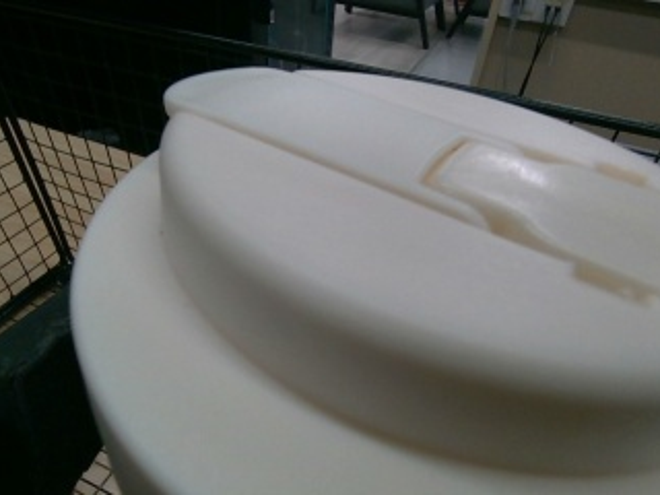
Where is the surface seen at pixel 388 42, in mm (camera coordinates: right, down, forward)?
(373, -1301, 2831)

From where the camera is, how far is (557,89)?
1.256 m

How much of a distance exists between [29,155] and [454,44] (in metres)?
3.083

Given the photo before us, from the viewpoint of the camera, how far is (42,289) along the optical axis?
0.911 ft

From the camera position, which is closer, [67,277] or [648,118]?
[67,277]

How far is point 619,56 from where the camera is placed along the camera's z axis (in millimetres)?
1154

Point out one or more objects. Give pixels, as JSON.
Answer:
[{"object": "lid", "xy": [475, 236]}, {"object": "white container", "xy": [434, 310]}]

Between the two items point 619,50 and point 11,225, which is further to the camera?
point 619,50

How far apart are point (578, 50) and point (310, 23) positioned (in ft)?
2.790

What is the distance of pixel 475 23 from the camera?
10.765ft

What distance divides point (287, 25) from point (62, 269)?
1.348 metres

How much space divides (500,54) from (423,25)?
1.779 m

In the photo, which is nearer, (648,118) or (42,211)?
(42,211)

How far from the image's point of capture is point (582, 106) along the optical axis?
1.259m

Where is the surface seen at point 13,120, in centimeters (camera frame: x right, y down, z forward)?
(-16.2, -6.5, 22.9)

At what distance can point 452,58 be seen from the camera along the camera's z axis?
2.661 metres

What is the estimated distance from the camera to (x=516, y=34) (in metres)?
1.198

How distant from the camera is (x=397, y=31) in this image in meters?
3.031
